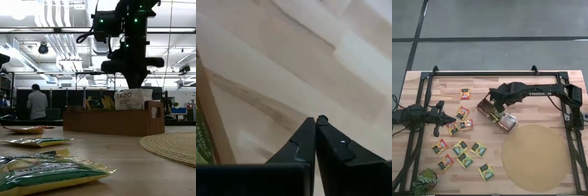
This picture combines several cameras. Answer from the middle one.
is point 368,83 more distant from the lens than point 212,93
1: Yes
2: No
1
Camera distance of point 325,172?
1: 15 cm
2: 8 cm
2
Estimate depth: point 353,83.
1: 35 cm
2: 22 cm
2
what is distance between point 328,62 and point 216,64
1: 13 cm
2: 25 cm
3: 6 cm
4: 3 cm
1
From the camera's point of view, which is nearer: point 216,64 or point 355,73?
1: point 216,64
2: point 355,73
1
